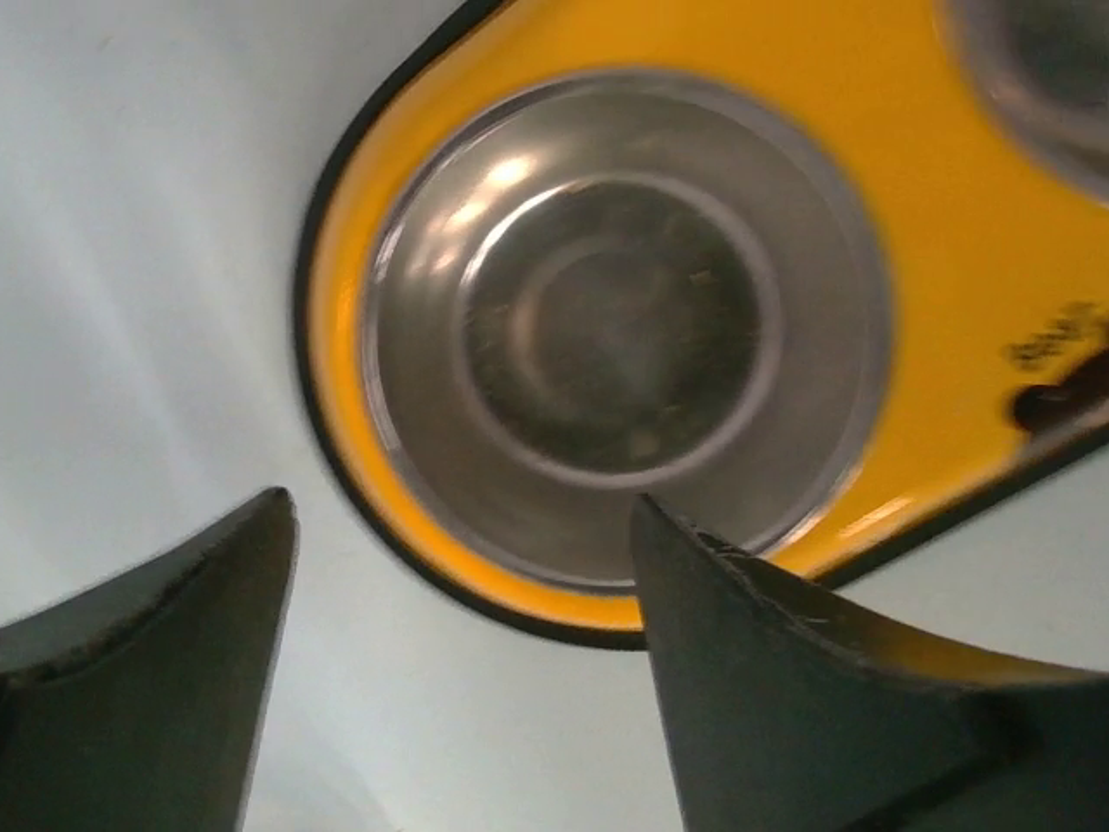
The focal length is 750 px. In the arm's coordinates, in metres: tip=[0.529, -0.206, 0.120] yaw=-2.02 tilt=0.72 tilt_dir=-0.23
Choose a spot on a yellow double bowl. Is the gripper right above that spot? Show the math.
Yellow double bowl: at (1009, 250)
Spot straight below the gripper: (511, 423)
Offset right in the image ~ 0.122 m
Offset up in the image ~ 0.051 m
Image right, in the arm's axes = (cos(yaw), sin(yaw)) = (cos(-2.02), sin(-2.02)) = (-0.434, -0.901)
Image up, in the arm's axes = (-sin(yaw), cos(yaw)) = (0.901, -0.434)
Move = offset right * image right + offset up * image up = 0.122 * (-0.434, -0.901) + 0.051 * (0.901, -0.434) = (-0.007, -0.132) m
Goal = tip + move = (0.529, -0.206) + (-0.007, -0.132) = (0.522, -0.338) m
Length of the move = sqrt((-0.007)**2 + (-0.132)**2) = 0.132 m
Lined up (within 0.02 m)? 0.132 >= 0.02, so no
